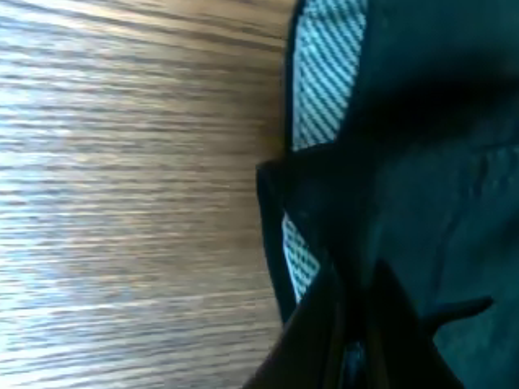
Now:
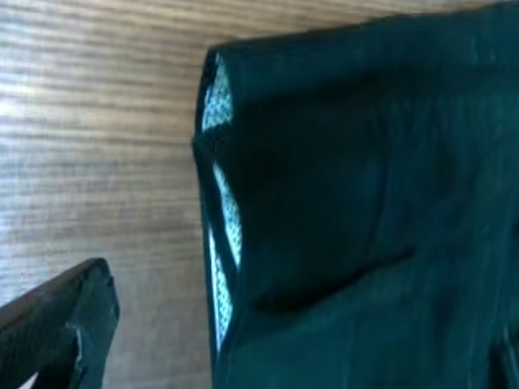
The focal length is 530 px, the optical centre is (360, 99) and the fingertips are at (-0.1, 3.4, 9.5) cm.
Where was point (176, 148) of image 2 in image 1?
[273, 54]
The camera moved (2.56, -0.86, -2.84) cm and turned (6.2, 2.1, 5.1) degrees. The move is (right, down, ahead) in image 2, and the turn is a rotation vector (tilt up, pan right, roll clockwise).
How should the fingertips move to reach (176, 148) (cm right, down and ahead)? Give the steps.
Match in image 1: (273, 54)
Lens distortion: small
Corrected for the turn = (273, 54) rotated by (-6.2, -2.1, -5.1) degrees = (252, 120)
Shift in x = 252 - 176 = 76 px
Pixels from centre = 252 - 360 = -108 px
Depth = (focal length * move right - pixels from centre * move ahead) / shift = (530 * 2.56 - (-108) * (-2.84)) / 76 = (1356.8 - 306.72) / 76 = 1050.08 / 76 = 13.8 cm
Right of the camera = (x - centre x) * depth / focal length = (176 - 360) * 13.8 / 530 = -4.8 cm
Down from the camera = (y - centre y) * depth / focal length = (148 - 99) * 13.8 / 530 = 1.3 cm
From the fingertips = (right, down, depth) - fingertips = (-4.8, 1.3, 13.8) - (-0.1, 3.4, 9.5) = (-4.7, -2.1, 4.3) cm
Would closing now pinch that exact spot? no
